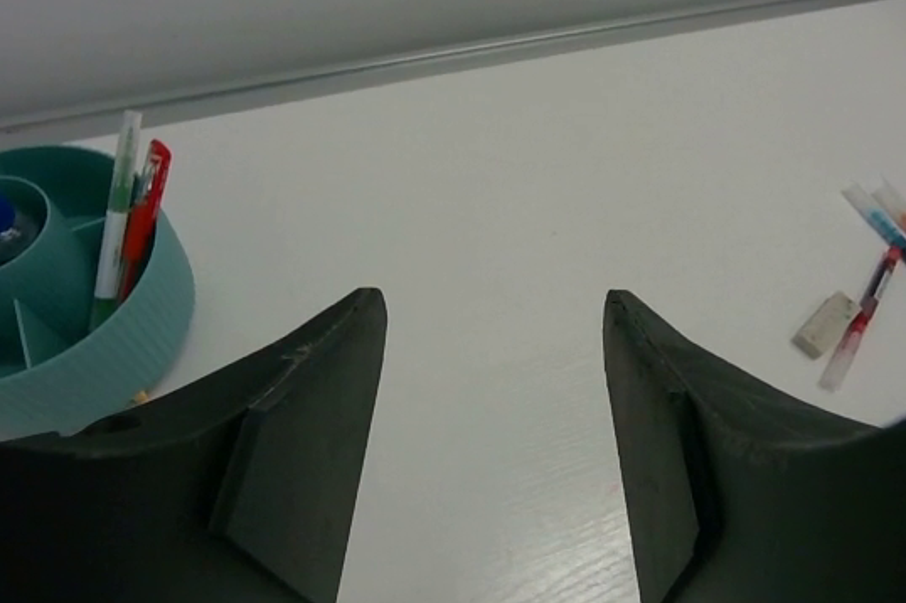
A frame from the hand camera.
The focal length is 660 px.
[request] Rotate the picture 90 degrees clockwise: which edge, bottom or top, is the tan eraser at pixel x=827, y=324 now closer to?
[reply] Bottom
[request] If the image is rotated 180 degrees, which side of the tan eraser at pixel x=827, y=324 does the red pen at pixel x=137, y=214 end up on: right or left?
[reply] Right
